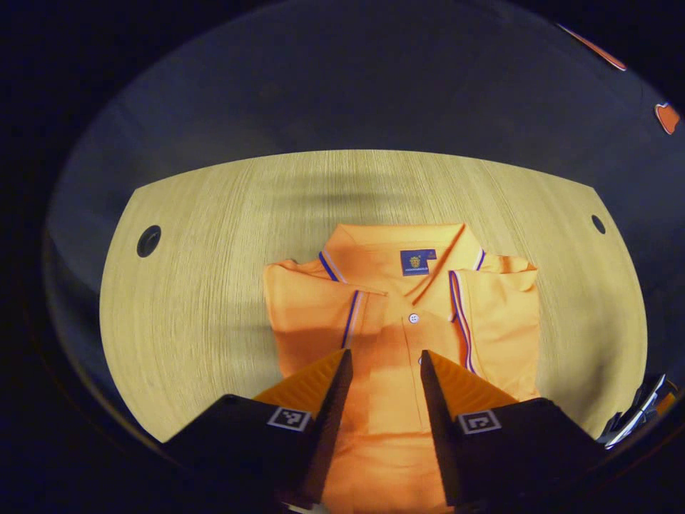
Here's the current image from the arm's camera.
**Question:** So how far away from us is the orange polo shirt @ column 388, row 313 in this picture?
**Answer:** ~8.3 inches

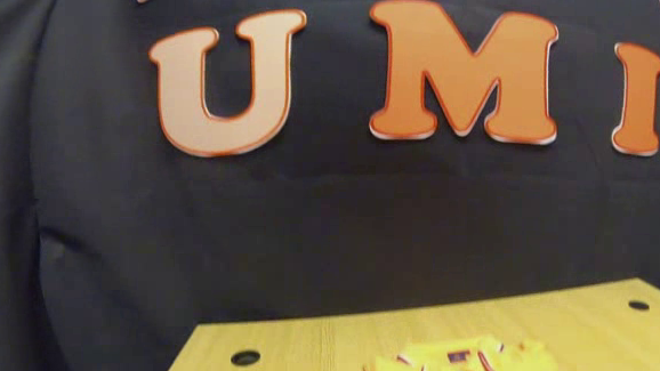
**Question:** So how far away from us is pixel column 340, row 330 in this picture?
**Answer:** ~27.0 inches

